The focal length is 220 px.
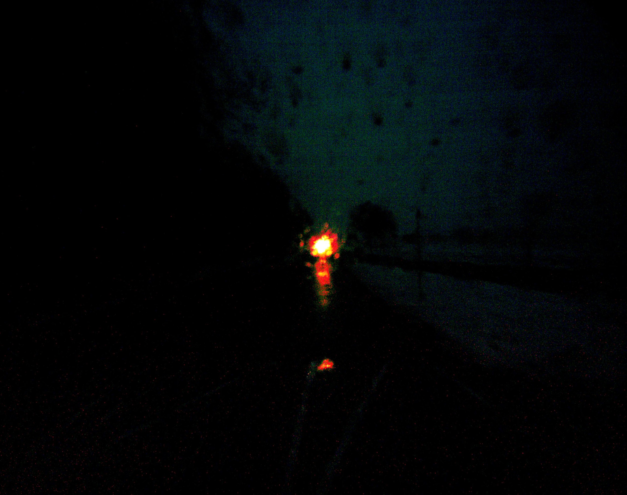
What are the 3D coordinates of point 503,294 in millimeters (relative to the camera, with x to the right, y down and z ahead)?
(5059, 1197, 5895)

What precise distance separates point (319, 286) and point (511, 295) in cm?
603

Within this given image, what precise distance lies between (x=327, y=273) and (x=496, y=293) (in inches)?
325

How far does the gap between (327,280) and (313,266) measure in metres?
6.77

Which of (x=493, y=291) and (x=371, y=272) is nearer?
(x=493, y=291)

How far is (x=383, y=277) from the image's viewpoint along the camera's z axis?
945 centimetres

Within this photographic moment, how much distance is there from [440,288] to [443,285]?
56 centimetres

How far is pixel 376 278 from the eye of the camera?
941 cm

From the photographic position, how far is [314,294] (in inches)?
302

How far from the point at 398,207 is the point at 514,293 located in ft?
61.1

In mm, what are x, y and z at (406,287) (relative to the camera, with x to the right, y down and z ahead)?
(3013, 1221, 7252)

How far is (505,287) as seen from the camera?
24.8 ft

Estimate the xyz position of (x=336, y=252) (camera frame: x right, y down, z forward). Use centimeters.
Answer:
(401, 41, 4035)

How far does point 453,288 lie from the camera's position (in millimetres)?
6890

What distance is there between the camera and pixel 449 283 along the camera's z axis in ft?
25.2

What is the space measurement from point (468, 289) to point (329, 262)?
1456cm

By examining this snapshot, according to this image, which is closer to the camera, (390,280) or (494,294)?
(494,294)

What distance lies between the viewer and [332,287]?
8.92m

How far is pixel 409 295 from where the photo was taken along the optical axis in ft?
20.4

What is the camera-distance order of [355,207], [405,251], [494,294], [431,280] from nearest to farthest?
[494,294]
[431,280]
[405,251]
[355,207]

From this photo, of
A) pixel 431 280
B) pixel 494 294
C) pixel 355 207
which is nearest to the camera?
pixel 494 294

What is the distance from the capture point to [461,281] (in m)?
7.96

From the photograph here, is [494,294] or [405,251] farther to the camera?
[405,251]
